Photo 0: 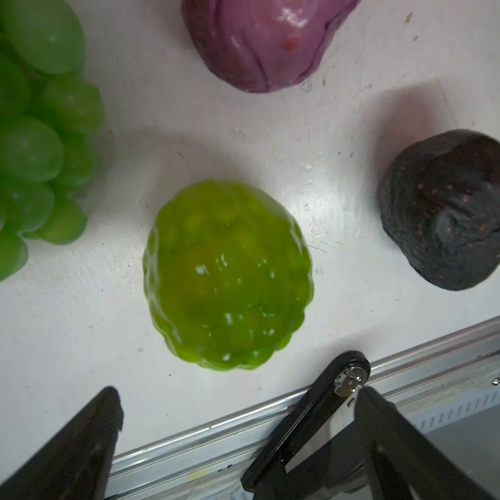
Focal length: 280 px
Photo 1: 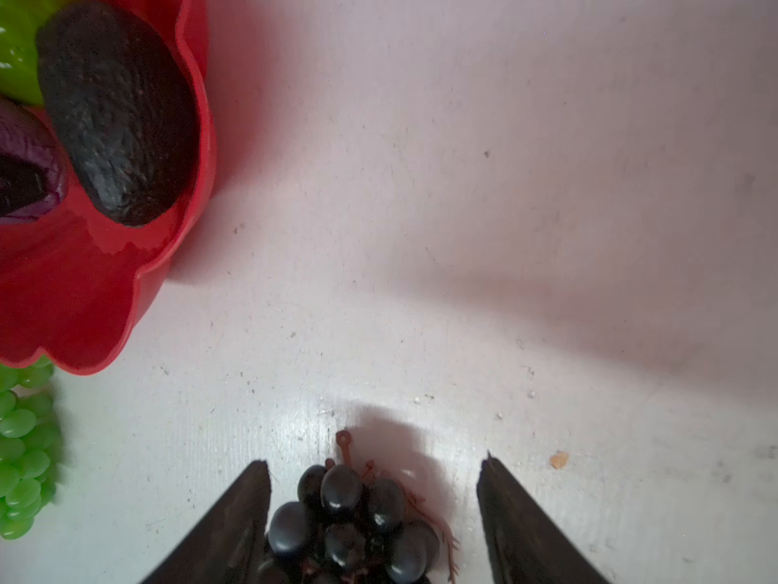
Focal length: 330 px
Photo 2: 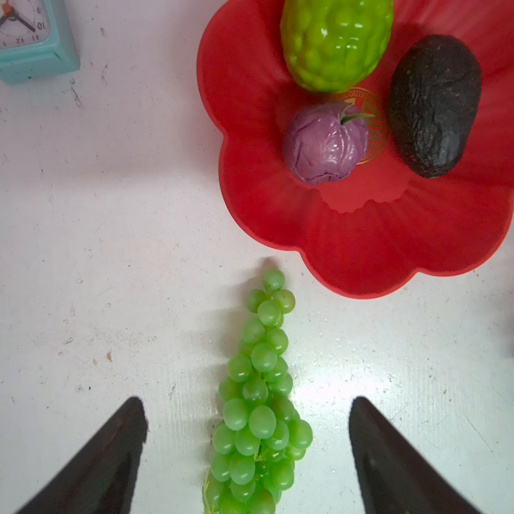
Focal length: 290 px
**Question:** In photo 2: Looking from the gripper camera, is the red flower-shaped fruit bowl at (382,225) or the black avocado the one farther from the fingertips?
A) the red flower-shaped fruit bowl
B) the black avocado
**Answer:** B

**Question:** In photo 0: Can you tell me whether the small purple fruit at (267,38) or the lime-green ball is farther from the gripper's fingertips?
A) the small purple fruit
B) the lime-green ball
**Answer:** A

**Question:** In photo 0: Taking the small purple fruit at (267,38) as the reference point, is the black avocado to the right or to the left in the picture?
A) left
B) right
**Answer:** B

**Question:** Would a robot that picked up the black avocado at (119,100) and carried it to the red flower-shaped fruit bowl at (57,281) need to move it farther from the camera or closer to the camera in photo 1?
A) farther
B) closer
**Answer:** A

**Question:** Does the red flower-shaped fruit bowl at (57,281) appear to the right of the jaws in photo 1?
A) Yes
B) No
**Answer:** B

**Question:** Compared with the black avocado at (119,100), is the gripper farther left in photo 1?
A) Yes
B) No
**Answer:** B

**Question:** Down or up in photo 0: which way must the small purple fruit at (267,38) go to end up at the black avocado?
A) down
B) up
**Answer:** A

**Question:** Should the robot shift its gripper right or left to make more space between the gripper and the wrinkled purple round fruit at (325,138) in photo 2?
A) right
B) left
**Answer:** B

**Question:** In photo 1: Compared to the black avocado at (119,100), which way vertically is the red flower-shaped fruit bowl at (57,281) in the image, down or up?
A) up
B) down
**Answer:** B

